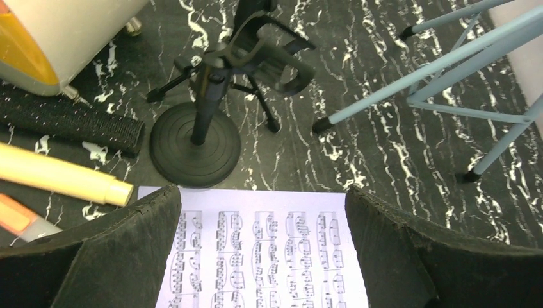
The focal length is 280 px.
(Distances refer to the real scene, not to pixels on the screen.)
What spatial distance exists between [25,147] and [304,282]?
358 millimetres

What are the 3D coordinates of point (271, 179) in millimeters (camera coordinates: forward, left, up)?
(376, -7, -31)

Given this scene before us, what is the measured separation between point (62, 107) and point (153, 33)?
0.536ft

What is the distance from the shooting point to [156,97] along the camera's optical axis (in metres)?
0.348

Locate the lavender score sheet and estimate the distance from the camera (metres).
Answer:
[256, 238], 0.348 metres

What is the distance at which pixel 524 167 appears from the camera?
0.548 m

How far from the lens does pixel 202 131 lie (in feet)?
0.962

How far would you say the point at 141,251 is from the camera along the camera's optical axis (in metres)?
0.101

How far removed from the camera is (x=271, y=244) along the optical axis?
1.153ft

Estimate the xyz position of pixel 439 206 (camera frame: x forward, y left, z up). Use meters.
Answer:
(0.452, -0.286, -0.083)

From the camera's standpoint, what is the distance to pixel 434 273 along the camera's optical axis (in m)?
0.070

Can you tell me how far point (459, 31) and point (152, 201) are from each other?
75.2 cm

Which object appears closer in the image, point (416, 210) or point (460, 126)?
point (416, 210)

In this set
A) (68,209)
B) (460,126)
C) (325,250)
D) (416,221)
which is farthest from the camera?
(460,126)

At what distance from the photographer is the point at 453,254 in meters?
0.063

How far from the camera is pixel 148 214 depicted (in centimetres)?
10.7

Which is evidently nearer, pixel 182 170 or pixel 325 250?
pixel 182 170

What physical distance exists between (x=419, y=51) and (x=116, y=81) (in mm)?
545
